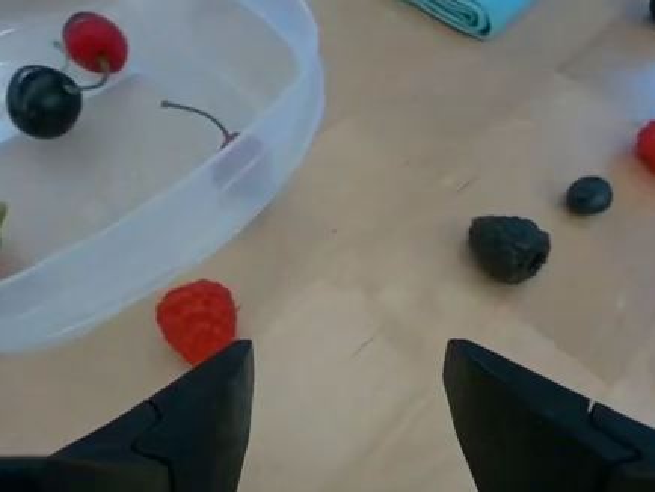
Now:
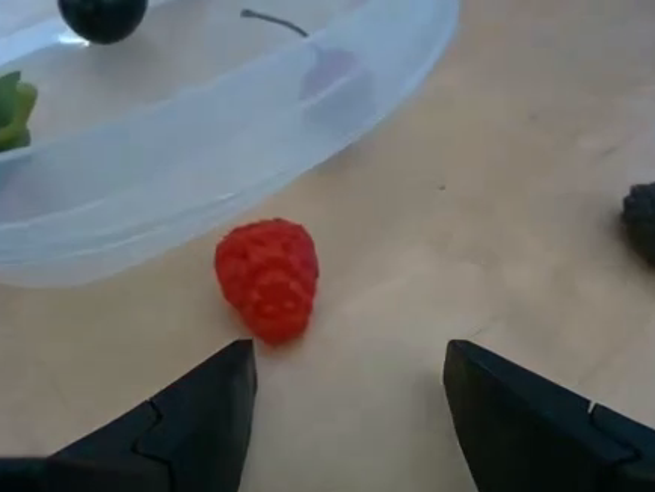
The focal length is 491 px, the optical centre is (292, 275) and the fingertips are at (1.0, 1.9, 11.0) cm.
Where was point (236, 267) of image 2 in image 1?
[173, 321]
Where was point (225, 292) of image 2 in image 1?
[167, 339]
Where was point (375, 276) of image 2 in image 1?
[284, 311]
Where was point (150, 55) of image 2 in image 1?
[89, 142]
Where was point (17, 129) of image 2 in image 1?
out of view
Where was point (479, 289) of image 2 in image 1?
[363, 310]
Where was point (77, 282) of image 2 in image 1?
[48, 344]
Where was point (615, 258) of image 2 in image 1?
[464, 275]
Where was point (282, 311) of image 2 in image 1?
[211, 350]
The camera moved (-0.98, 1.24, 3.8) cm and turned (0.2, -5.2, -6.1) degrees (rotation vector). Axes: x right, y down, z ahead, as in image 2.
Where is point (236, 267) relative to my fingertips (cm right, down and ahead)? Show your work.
In image 1: (173, 321)
Lens distortion: small
With the camera's turn undone = (173, 321) rotated by (-0.2, 5.2, 6.1) degrees = (215, 312)
Disparity in y = 312 − 267 = 45 px
Pixels from centre = 312 − 275 = 37 px
Depth = (focal length × move down − pixels from centre × move ahead) / disparity = (491 × 1.24 − 37 × 3.8) / 45 = (608.84 − 140.6) / 45 = 468.24 / 45 = 10.4 cm
Right of the camera = (x − centre x) × depth / focal length = (236 − 292) × 10.4 / 491 = -1.2 cm
Down from the camera = (y − centre y) × depth / focal length = (267 − 275) × 10.4 / 491 = -0.2 cm
Offset = (right, down, depth) − fingertips = (-1.2, -0.2, 10.4) − (1.0, 1.9, 11.0) = (-2.2, -2.1, -0.6) cm
Between the fingers? no
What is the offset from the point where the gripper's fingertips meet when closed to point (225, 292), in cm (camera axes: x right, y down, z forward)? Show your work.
In image 1: (167, 339)
Lens distortion: small
With the camera's turn undone = (167, 339) rotated by (-0.2, 5.2, 6.1) degrees = (207, 328)
Disparity in y = 328 − 292 = 36 px
Pixels from centre = 328 − 275 = 53 px
Depth = (focal length × move down − pixels from centre × move ahead) / disparity = (491 × 1.24 − 53 × 3.8) / 36 = (608.84 − 201.4) / 36 = 407.44 / 36 = 11.3 cm
Right of the camera = (x − centre x) × depth / focal length = (225 − 292) × 11.3 / 491 = -1.5 cm
Down from the camera = (y − centre y) × depth / focal length = (292 − 275) × 11.3 / 491 = 0.4 cm
Offset = (right, down, depth) − fingertips = (-1.5, 0.4, 11.3) − (1.0, 1.9, 11.0) = (-2.5, -1.5, 0.3) cm
Between the fingers? maybe
